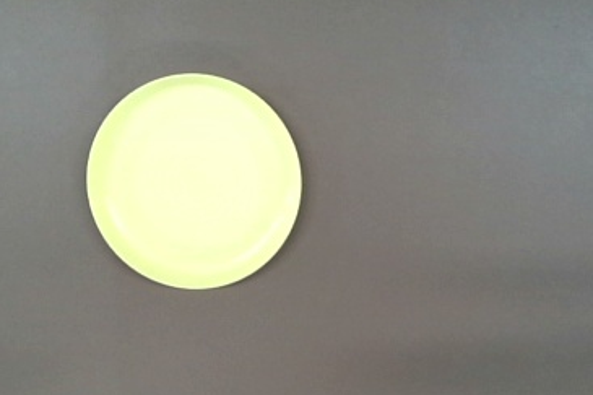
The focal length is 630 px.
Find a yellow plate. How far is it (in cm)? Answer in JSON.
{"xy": [195, 169], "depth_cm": 55.2}
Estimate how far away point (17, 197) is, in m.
0.56
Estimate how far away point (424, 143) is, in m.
0.55
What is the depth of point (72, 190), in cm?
55.9
